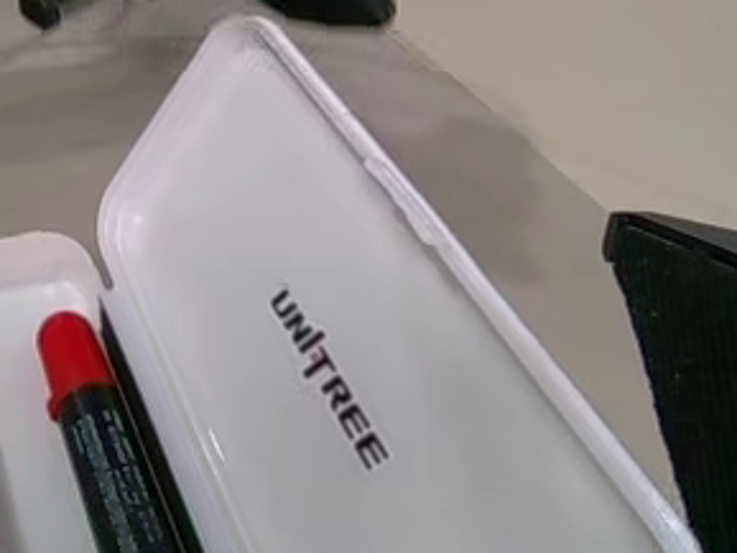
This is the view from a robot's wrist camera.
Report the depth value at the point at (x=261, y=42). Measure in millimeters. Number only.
260
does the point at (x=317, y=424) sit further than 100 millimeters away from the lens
Yes.
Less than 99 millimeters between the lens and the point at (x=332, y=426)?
No.
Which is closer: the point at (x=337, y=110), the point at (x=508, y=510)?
point at (x=508, y=510)
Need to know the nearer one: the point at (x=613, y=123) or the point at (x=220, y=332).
point at (x=220, y=332)
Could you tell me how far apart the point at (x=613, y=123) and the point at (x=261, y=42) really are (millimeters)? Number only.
238
